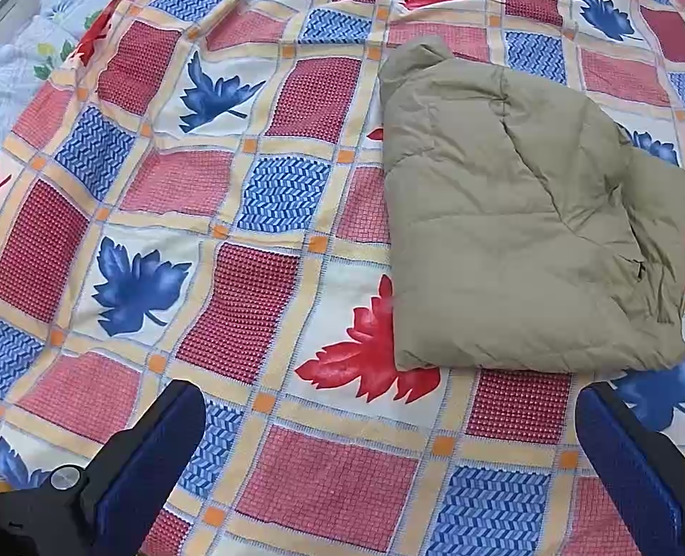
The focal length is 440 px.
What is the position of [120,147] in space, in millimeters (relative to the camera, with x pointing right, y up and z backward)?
(-299, 168, -518)

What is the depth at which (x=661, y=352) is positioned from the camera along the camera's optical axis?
0.294m

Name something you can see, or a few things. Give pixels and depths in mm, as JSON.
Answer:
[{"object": "leaf-patterned quilt", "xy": [211, 225], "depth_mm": 485}, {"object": "bed", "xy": [310, 482], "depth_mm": 370}, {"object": "folded khaki jacket", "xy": [534, 225], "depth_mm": 344}]

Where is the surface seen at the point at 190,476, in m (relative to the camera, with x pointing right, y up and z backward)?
(-0.147, -0.188, -0.376)

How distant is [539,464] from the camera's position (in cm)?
35.2

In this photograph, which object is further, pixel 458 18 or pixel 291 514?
pixel 458 18

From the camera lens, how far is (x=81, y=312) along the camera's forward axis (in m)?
0.460

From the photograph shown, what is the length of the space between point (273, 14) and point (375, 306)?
483mm

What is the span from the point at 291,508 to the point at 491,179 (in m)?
0.339

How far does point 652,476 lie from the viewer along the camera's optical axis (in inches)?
2.58

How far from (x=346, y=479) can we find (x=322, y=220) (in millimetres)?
257

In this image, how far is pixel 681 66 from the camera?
1.690 ft

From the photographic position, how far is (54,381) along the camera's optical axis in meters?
0.416

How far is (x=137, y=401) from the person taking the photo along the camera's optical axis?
42.3cm

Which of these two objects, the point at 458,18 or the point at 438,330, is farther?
the point at 458,18

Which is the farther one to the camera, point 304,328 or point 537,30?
point 537,30

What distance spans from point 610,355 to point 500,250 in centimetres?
12.5

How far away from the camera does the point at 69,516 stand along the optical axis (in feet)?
0.204
